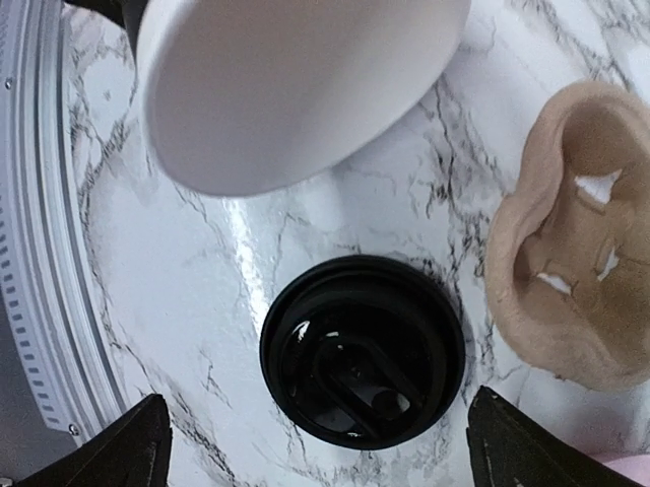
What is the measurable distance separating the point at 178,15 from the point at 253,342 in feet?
0.465

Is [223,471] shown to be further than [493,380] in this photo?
Yes

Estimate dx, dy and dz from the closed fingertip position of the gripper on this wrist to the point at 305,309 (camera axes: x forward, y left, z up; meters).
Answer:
(0.041, 0.006, 0.025)

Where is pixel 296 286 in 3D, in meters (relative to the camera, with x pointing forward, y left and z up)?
(0.145, 0.009, -0.019)

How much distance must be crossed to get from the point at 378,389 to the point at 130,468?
9.8 centimetres

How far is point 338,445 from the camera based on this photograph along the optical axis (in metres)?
0.155

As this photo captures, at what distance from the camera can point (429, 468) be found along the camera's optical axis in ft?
0.484

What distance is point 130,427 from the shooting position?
0.072 meters

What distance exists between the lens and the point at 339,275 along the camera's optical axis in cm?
14.2

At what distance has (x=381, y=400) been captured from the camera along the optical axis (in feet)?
0.440

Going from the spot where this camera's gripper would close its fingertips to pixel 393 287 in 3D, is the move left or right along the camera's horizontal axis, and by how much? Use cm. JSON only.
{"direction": "right", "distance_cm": 2.9}

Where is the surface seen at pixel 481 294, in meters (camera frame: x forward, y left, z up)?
(0.139, -0.072, -0.023)

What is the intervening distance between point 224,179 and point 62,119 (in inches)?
7.12

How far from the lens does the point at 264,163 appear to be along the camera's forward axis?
0.307ft

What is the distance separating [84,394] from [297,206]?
19.7cm

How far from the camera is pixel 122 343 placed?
17.4 cm

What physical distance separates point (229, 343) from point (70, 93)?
18.5 cm

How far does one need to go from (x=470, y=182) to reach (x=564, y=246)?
5.3cm

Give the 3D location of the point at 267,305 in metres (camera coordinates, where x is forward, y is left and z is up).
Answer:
(0.156, 0.022, -0.029)

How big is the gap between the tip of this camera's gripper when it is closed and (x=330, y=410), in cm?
5.1

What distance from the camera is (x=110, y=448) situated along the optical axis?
0.061 meters

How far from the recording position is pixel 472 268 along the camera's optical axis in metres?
0.139

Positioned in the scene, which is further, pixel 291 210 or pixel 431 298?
pixel 291 210

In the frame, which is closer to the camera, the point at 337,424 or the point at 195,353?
the point at 337,424

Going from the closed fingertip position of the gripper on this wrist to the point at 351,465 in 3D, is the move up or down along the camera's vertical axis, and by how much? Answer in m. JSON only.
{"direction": "down", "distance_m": 0.063}
